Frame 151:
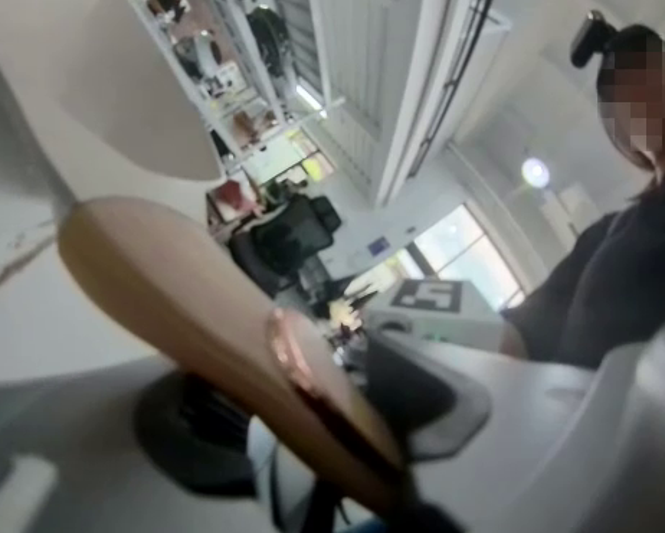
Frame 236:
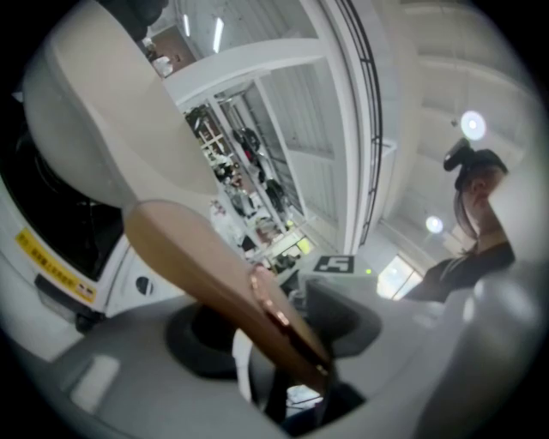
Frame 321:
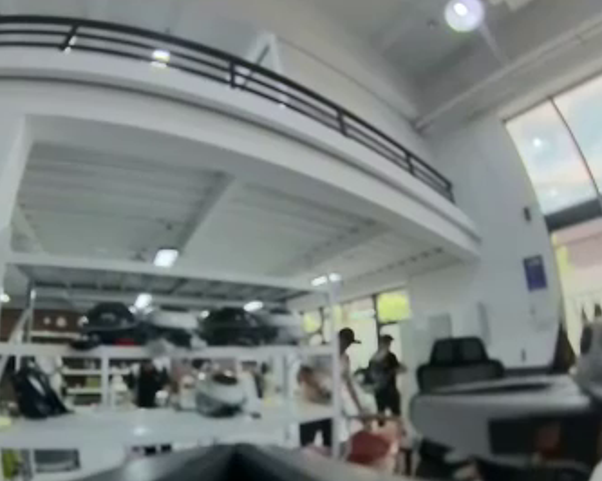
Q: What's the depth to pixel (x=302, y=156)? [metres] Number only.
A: 2.03
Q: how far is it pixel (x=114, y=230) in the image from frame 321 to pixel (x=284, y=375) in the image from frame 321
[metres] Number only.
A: 2.43
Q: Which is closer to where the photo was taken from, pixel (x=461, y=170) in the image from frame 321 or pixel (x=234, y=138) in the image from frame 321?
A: pixel (x=234, y=138) in the image from frame 321
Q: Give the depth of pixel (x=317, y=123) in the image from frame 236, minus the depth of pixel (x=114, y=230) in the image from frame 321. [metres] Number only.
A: -0.86
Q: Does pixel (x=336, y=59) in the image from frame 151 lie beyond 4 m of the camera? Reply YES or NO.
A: NO.
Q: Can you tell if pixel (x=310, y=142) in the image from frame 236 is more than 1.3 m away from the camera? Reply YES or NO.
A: YES.
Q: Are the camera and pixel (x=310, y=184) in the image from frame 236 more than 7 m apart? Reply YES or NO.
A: NO.
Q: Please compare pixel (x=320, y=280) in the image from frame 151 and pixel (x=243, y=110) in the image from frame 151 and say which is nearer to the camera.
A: pixel (x=243, y=110) in the image from frame 151
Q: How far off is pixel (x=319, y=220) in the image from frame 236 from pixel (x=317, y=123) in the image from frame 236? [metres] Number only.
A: 3.20
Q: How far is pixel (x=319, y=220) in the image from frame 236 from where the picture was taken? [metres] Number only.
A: 4.40
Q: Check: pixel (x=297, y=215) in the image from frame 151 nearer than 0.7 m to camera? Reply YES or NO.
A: NO.
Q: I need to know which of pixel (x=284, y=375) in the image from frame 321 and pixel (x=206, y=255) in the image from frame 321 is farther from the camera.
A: pixel (x=206, y=255) in the image from frame 321
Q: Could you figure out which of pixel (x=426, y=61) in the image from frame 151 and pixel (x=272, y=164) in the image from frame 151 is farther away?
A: pixel (x=272, y=164) in the image from frame 151
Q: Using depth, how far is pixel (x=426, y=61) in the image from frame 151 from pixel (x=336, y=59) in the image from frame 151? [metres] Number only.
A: 1.81
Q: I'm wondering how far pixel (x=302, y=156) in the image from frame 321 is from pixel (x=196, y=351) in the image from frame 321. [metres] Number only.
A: 1.53
